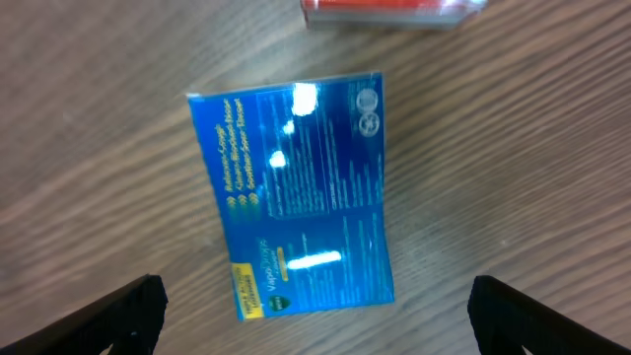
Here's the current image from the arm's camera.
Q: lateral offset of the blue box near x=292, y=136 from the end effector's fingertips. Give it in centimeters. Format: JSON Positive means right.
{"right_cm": -0.9}
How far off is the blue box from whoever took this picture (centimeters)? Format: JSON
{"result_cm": 13.4}
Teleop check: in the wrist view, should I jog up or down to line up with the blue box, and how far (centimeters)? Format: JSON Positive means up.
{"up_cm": 3.0}
